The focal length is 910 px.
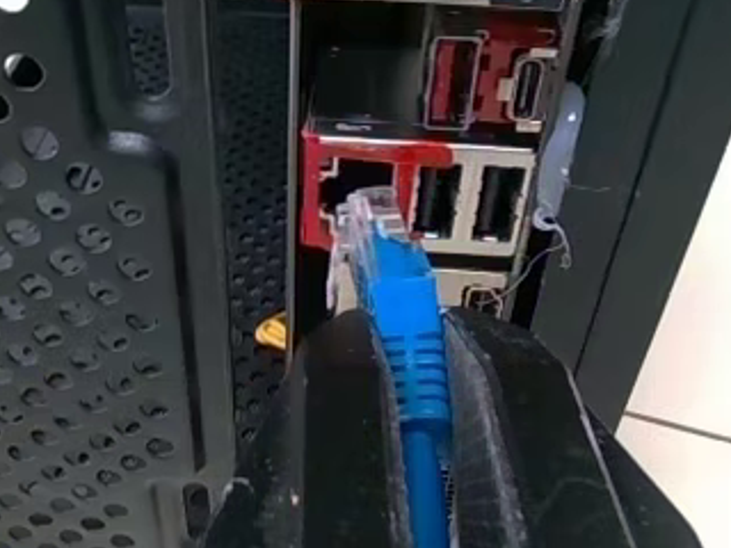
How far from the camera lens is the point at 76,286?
0.137m

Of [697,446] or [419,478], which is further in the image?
[697,446]

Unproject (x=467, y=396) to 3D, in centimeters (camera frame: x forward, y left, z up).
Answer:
(8.1, -0.9, -1.1)

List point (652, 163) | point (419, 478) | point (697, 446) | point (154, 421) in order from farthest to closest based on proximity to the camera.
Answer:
1. point (697, 446)
2. point (154, 421)
3. point (652, 163)
4. point (419, 478)

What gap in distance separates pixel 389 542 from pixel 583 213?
7.4 centimetres

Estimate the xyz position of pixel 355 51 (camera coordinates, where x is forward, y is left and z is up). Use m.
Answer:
(0.128, 0.002, 0.032)

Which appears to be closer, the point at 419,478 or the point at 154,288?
the point at 419,478

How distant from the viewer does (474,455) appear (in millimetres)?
76

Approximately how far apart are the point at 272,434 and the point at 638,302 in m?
0.075

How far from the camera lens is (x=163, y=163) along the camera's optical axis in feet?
0.403

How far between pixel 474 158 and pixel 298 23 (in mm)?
31

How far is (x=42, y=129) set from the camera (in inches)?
4.64

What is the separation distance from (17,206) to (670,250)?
92mm

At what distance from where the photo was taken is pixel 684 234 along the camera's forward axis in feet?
0.404

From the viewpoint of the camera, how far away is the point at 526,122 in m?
0.123

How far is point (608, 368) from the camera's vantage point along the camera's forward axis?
0.140 m

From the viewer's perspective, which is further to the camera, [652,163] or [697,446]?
[697,446]

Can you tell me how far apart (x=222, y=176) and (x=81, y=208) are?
0.021 meters

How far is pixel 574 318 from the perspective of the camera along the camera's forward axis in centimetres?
13.5

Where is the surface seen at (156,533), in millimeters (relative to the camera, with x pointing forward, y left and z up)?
(183, 43, -53)

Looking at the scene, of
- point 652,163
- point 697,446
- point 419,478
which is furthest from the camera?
point 697,446

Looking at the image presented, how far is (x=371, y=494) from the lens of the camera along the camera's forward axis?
0.065 metres

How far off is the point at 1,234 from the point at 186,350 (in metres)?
0.036
